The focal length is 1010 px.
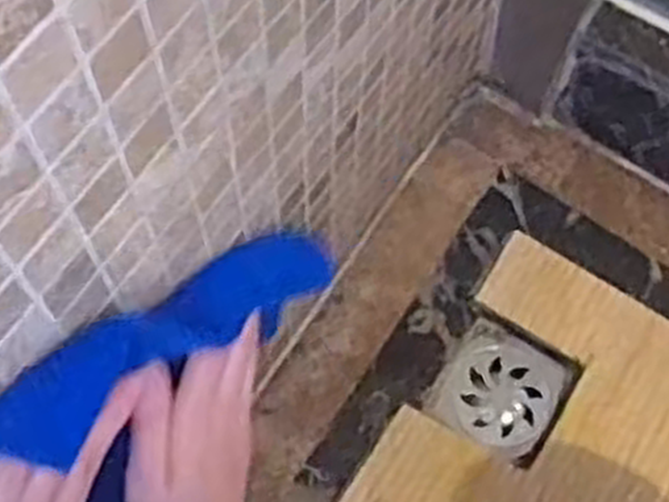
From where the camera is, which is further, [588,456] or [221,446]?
[588,456]

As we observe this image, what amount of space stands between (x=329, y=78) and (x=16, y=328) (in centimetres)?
22.2

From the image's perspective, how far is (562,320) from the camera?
77.9 cm

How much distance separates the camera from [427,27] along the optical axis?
2.070 feet

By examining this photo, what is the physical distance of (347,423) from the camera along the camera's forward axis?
754 mm

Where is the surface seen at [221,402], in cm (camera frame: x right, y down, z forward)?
(-5.9, 7.9, 52.9)

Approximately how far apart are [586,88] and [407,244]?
19.0cm

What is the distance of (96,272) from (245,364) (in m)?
0.164

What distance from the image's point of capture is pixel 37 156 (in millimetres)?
317

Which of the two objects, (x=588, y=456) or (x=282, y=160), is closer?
(x=282, y=160)

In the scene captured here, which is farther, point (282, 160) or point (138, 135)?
point (282, 160)

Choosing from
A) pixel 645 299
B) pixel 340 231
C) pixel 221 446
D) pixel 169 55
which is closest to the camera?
pixel 169 55

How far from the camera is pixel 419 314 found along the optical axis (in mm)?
792

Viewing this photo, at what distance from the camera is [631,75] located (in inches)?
29.62

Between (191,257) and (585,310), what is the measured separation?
39.6 cm

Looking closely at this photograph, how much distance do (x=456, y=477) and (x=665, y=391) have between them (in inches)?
6.87

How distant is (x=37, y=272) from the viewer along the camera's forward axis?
1.174 ft

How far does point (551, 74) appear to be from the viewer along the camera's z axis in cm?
80.1

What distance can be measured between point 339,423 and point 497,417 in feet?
0.398

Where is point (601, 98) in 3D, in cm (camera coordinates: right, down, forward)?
(21.6, -12.4, 81.0)

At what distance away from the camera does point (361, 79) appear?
1.891 ft

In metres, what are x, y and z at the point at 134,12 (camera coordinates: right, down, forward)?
(-0.063, -0.075, 0.322)

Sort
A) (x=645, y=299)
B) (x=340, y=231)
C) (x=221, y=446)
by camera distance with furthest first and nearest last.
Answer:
1. (x=645, y=299)
2. (x=340, y=231)
3. (x=221, y=446)
